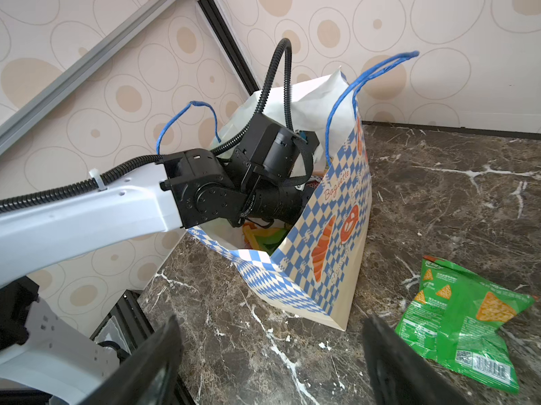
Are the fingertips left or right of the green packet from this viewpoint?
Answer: left
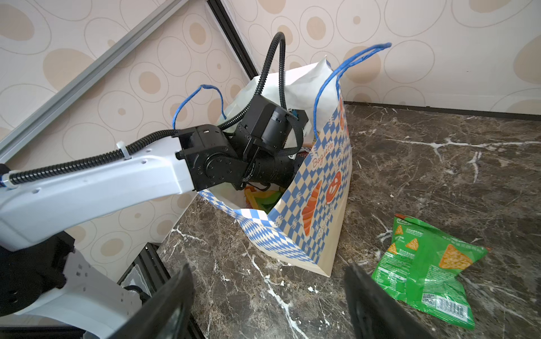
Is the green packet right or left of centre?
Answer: right
